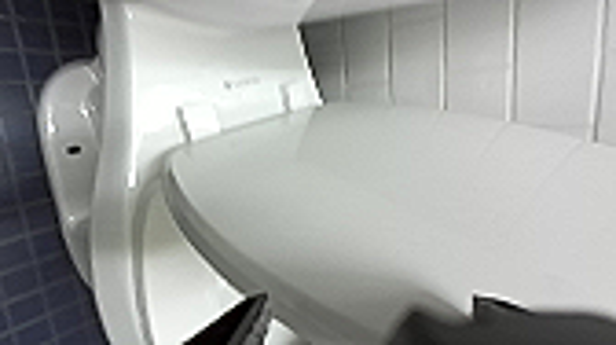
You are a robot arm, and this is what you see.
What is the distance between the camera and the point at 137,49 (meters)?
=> approx. 0.29 m
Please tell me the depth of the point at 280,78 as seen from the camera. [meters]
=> approx. 0.42 m
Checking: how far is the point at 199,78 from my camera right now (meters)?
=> approx. 0.33 m
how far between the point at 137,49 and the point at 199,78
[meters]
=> approx. 0.06 m
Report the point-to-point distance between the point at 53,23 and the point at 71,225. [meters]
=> approx. 0.38 m
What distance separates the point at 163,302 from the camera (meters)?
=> approx. 0.31 m
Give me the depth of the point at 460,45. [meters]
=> approx. 0.44 m
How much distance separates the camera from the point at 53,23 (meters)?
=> approx. 0.60 m
